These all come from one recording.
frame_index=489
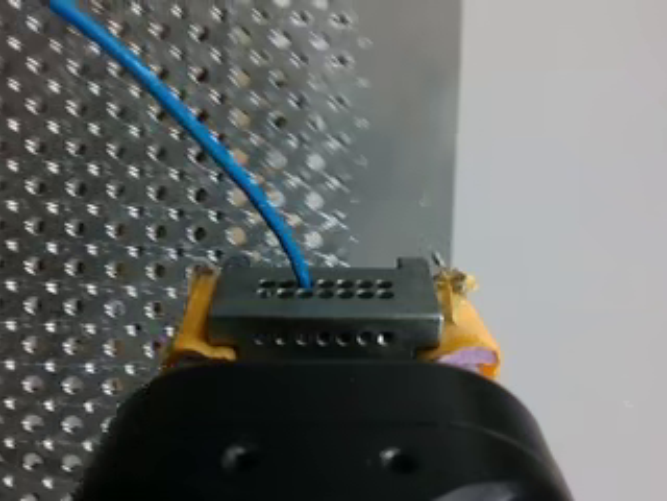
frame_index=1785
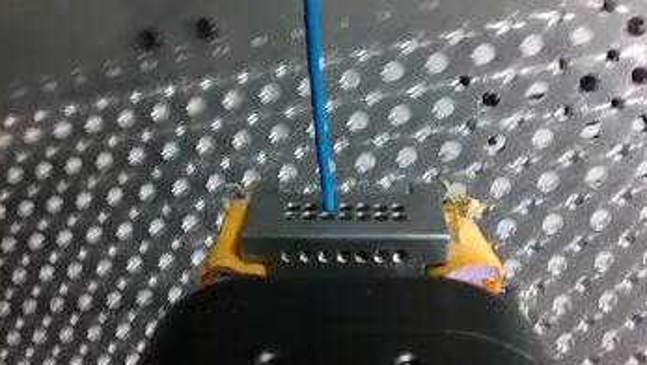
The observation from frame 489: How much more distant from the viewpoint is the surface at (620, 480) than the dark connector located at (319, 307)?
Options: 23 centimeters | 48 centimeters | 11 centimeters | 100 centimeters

23 centimeters

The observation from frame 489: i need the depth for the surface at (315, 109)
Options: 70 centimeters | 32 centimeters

32 centimeters

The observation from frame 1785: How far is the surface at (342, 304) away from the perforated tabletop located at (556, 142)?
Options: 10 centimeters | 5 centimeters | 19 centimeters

19 centimeters

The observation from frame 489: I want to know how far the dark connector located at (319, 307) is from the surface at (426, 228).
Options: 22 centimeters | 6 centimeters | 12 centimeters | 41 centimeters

22 centimeters

